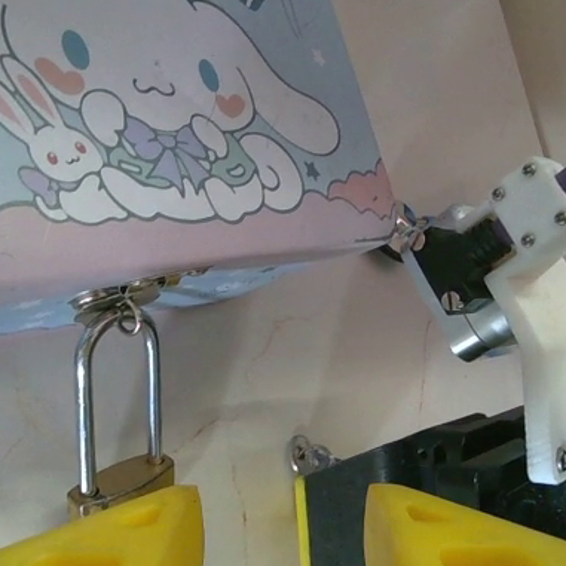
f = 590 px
Which side of the image, left or right, is nearer to the cartoon box seen at <95, 135>?
left
Would the cartoon box seen at <95, 135> be right of centre in a horizontally flipped copy of this image?
yes
